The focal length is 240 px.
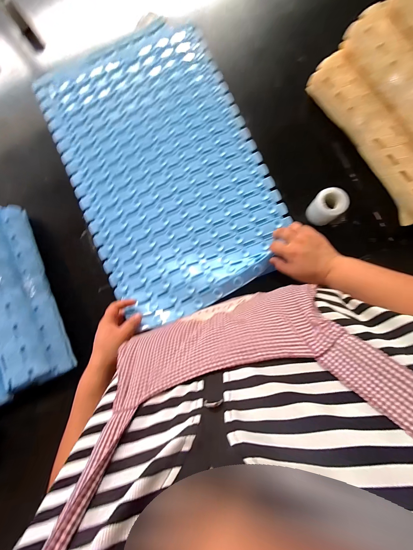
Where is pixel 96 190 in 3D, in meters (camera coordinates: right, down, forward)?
(-0.271, -0.207, 0.582)

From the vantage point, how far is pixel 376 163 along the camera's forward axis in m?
0.526

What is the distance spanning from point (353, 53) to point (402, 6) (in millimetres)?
86

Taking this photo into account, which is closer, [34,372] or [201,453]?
[201,453]

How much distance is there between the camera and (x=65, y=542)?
0.527 ft

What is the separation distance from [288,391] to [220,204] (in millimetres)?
442

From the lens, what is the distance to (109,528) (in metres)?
0.148

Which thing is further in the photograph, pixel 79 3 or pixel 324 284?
pixel 79 3

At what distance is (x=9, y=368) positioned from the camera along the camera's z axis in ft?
1.388

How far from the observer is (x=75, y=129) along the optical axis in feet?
2.019

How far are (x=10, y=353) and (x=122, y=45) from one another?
81.0cm

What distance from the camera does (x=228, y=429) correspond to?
6.82 inches

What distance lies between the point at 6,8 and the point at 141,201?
0.693 metres

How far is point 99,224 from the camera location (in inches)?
22.52

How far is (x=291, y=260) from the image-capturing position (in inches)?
17.67

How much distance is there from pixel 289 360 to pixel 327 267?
272mm

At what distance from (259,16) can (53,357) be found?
1066mm

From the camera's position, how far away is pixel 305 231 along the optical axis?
458 millimetres

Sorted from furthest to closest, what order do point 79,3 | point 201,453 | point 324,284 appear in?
point 79,3 → point 324,284 → point 201,453

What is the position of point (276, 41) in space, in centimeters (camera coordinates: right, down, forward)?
(19.3, -63.8, 64.6)

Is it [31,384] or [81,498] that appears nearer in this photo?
[81,498]

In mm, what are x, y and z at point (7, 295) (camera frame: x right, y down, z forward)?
(-388, 40, 460)

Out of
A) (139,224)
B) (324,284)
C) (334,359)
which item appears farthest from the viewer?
(139,224)
